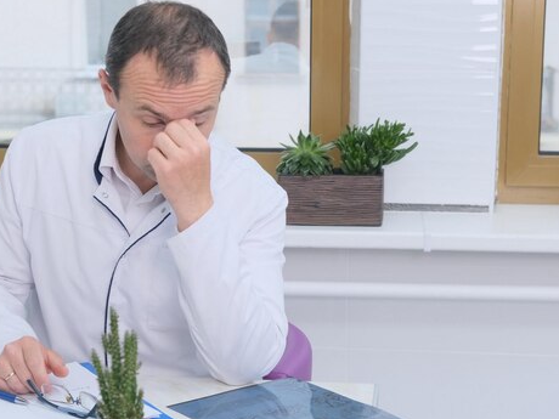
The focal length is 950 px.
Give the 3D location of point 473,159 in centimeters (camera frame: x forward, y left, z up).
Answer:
(241, -49, 13)

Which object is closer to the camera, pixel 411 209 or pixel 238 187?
pixel 238 187

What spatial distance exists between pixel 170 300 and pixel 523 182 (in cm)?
124

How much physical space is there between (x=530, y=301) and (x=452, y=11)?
0.74 metres

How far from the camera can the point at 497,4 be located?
2349 millimetres

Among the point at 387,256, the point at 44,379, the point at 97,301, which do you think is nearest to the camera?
the point at 44,379

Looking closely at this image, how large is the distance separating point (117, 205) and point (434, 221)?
96 centimetres

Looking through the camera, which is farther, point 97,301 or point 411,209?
point 411,209

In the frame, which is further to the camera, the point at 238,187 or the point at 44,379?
the point at 238,187

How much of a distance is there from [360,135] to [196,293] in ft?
3.05

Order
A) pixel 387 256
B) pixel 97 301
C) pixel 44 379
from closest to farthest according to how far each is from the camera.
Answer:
pixel 44 379 → pixel 97 301 → pixel 387 256

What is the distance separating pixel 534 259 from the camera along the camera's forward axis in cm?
230

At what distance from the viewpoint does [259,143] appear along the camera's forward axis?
2.64m

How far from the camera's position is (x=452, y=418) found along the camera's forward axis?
241 centimetres

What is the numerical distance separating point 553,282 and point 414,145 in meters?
0.48

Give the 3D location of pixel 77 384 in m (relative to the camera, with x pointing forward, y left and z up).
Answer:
(1.40, 0.30, -0.26)

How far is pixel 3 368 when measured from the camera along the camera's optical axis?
4.59 feet

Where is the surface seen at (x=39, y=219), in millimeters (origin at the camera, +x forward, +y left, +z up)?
(1751, 445, -18)

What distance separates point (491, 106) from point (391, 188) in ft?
1.07

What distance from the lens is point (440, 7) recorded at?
7.74 feet

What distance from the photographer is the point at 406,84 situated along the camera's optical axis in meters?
2.40

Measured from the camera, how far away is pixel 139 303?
66.6 inches

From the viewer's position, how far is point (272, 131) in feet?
8.61
